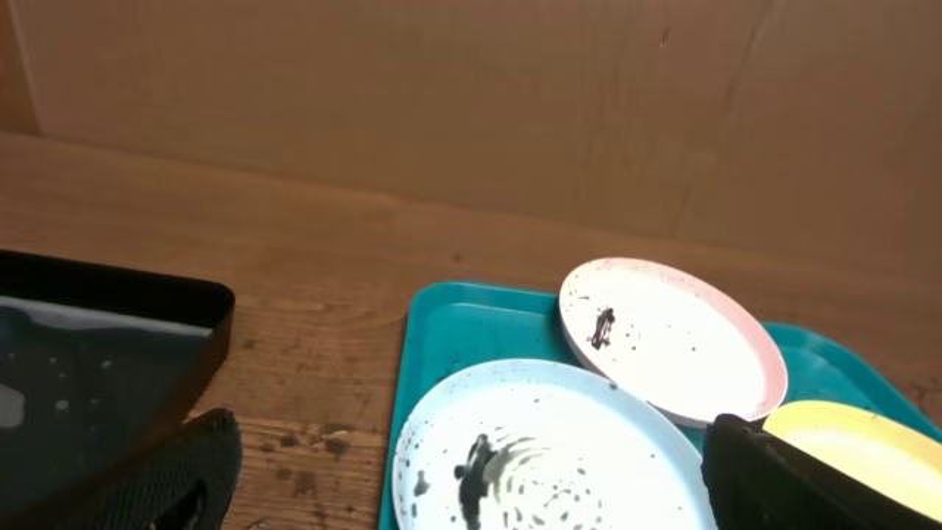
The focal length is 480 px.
[request] How far would my fingertips travel in a straight line to get to the white plate at (x=593, y=464)? No need to be exact. Tell me briefly.
[reply] About 232 mm from the white plate at (x=593, y=464).
[request] How far to the side of the end effector does the tray at (x=479, y=323) lie? No need to be exact. Tell me briefly.
[reply] Approximately 5 mm right.
[request] How far forward along the gripper's pointing direction does the tray at (x=479, y=323) sit relative to the gripper's fingertips? No need to be exact. Tell me briefly.
[reply] It's 268 mm.
